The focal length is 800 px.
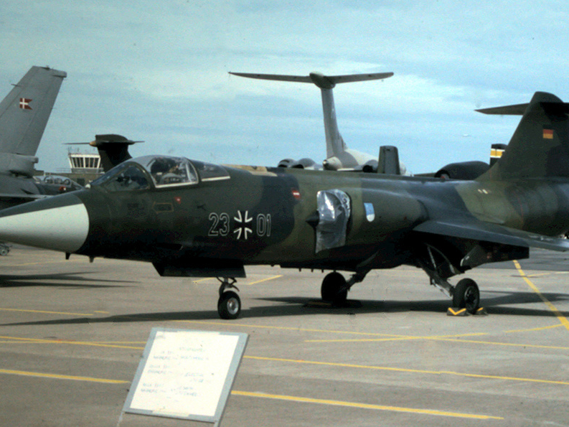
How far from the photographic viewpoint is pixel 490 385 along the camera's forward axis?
8.60 m

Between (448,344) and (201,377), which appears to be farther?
(448,344)

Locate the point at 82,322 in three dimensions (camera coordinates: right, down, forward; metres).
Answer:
(-3.44, 1.86, 13.56)

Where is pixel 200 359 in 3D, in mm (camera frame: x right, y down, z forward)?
(-607, 1058, 5752)

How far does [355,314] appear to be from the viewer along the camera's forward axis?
51.2 ft

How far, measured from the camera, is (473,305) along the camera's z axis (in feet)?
51.5

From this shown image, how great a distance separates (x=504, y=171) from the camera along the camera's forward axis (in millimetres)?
19459

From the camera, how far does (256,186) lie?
47.1ft

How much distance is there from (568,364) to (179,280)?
49.8 feet

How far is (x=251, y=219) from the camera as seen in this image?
45.5 feet

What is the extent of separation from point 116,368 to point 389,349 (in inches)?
154

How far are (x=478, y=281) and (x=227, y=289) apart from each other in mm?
13224

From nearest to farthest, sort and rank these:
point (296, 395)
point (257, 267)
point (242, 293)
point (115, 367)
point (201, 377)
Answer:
point (201, 377) → point (296, 395) → point (115, 367) → point (242, 293) → point (257, 267)

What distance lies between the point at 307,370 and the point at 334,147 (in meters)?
41.6

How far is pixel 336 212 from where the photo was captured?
1464 centimetres

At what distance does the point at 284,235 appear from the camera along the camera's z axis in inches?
566

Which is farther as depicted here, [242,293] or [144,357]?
[242,293]

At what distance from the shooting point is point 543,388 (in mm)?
8457

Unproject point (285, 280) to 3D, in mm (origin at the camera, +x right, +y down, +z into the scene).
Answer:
(22, 2099, 24788)

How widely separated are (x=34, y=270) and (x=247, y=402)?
2175cm

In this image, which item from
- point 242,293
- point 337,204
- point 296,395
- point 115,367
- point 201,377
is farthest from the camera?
point 242,293

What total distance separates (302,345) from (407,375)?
255cm

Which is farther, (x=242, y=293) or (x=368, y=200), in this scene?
(x=242, y=293)
